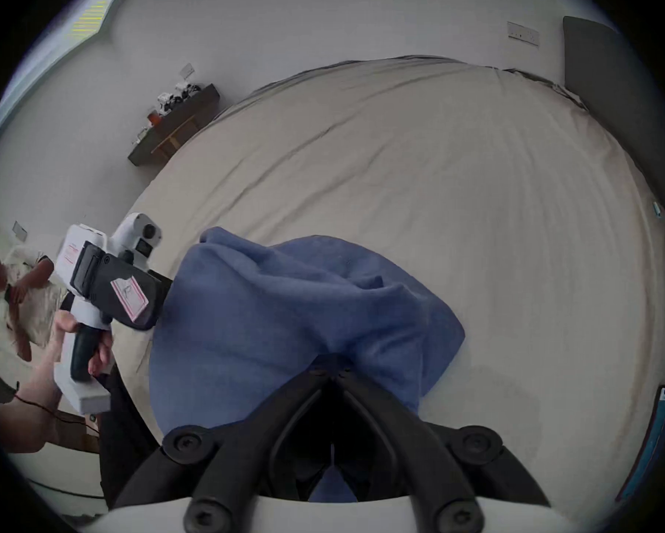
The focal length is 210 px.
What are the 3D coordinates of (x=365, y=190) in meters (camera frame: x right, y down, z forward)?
(0.035, -0.080, 0.211)

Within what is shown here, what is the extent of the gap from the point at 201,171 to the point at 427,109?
0.527 meters

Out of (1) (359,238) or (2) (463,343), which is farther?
(1) (359,238)

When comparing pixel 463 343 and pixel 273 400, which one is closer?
pixel 273 400

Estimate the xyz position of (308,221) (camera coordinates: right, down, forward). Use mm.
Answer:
(-25, -46, 211)

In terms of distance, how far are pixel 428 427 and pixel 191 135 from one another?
1937 millimetres

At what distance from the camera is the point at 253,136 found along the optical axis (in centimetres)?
42.7

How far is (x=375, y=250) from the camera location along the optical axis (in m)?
0.172

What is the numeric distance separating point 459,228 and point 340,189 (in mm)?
130

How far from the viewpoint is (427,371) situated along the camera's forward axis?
4.29 inches

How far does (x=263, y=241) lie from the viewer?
8.50 inches

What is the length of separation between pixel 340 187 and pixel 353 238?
76 millimetres

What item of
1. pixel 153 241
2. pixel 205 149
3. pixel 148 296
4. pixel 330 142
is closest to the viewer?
pixel 148 296

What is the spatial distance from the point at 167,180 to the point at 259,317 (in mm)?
756

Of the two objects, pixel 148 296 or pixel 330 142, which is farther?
pixel 330 142

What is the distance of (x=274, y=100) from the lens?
62.7cm

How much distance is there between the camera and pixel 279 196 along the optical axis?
250 mm

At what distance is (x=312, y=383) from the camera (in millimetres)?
78

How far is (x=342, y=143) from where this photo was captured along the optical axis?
278 millimetres

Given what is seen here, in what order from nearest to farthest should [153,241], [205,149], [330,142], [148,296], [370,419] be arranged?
[370,419] → [148,296] → [153,241] → [330,142] → [205,149]

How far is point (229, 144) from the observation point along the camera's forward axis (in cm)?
46.1

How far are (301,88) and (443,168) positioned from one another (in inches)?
30.34

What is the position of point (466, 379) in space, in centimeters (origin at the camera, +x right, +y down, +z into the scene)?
(8.6, 7.2, 10.4)
